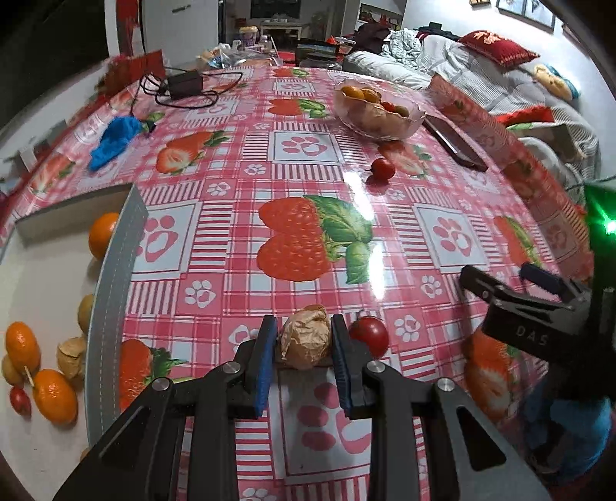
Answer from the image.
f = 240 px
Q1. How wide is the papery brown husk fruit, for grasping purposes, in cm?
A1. About 2 centimetres

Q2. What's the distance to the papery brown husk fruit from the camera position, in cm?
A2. About 9 centimetres

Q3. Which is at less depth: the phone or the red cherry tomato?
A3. The red cherry tomato

